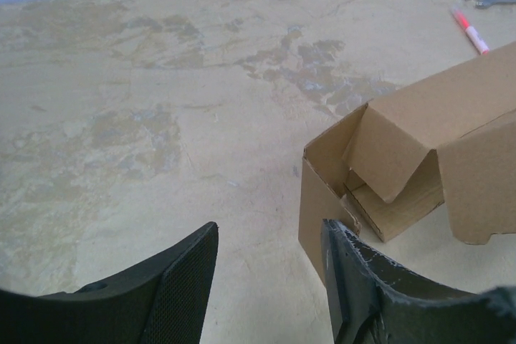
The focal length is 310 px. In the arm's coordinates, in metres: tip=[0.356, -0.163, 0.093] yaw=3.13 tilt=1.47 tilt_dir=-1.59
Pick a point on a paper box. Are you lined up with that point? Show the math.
Paper box: pixel (483, 93)
Going straight down, the gripper lands at: (271, 276)
Error right in the picture ≈ 0.122 m
Error up in the picture ≈ 0.078 m
Picture right, in the arm's axes = (cos(yaw), sin(yaw)) = (cos(3.13), sin(3.13)) = (-1.000, 0.012)
Picture up, in the arm's axes = (-sin(yaw), cos(yaw)) = (-0.012, -1.000)
Move = error right × picture right + error up × picture up = 0.122 × (-1.000, 0.012) + 0.078 × (-0.012, -1.000) = (-0.123, -0.077) m
Target = tip + move = (0.356, -0.163) + (-0.123, -0.077) = (0.233, -0.240) m
Distance to move = √((-0.123)² + (-0.077)²) = 0.145 m
Lined up (within 0.02 m)? 0.145 ≥ 0.02, so no
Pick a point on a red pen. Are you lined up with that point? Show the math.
Red pen: pixel (471, 30)
Going straight down, the gripper lands at: (271, 276)
Error right in the picture ≈ 0.243 m
Error up in the picture ≈ 0.306 m
Picture right, in the arm's axes = (cos(yaw), sin(yaw)) = (cos(3.13), sin(3.13)) = (-1.000, 0.012)
Picture up, in the arm's axes = (-sin(yaw), cos(yaw)) = (-0.012, -1.000)
Move = error right × picture right + error up × picture up = 0.243 × (-1.000, 0.012) + 0.306 × (-0.012, -1.000) = (-0.247, -0.303) m
Target = tip + move = (0.356, -0.163) + (-0.247, -0.303) = (0.109, -0.466) m
Distance to move = √((-0.247)² + (-0.303)²) = 0.391 m
Lined up (within 0.02 m)? 0.391 ≥ 0.02, so no
